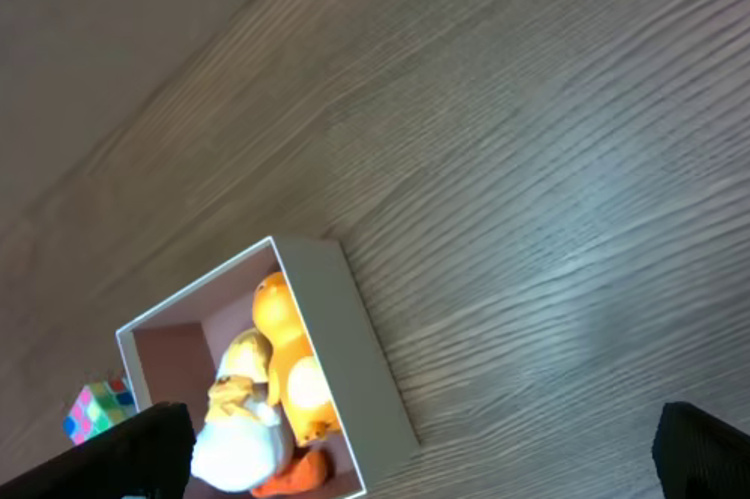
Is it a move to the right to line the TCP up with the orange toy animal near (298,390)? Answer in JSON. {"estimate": false}
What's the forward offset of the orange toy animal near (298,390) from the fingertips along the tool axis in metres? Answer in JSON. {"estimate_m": 0.219}
